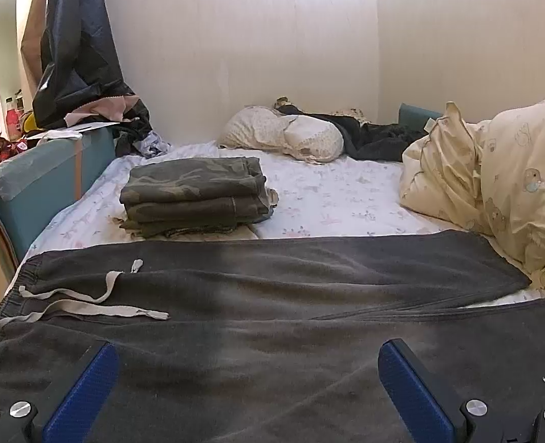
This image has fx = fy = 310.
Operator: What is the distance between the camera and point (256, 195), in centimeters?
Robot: I'd estimate 60.4 centimeters.
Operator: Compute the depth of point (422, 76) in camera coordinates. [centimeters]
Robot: Approximately 133.9 centimeters.
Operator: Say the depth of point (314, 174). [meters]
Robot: Maybe 1.037 meters.
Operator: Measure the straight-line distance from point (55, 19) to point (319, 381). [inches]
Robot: Somewhere around 52.1 inches.
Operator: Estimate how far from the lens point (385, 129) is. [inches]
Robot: Maybe 51.6 inches.
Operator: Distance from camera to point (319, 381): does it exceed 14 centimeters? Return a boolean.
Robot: True
